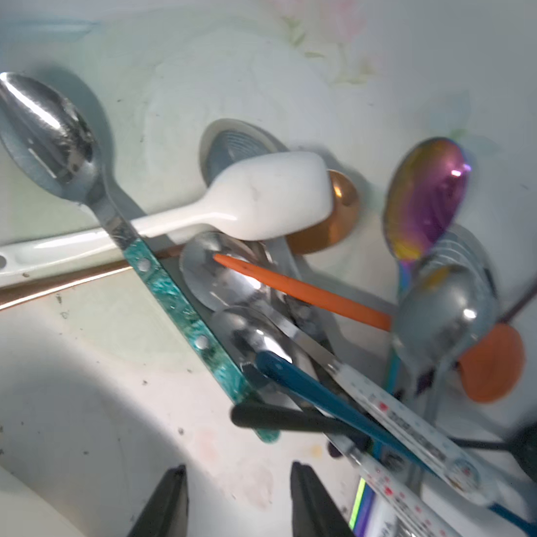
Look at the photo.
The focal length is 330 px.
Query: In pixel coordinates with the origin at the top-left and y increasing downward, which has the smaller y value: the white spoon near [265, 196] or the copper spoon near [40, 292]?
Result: The white spoon.
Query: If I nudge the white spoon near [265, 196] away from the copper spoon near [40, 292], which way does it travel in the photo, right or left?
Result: Right.
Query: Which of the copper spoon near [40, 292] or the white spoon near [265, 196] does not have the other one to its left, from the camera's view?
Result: The copper spoon.
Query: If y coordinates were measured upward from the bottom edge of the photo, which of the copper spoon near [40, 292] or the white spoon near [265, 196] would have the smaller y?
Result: The copper spoon.
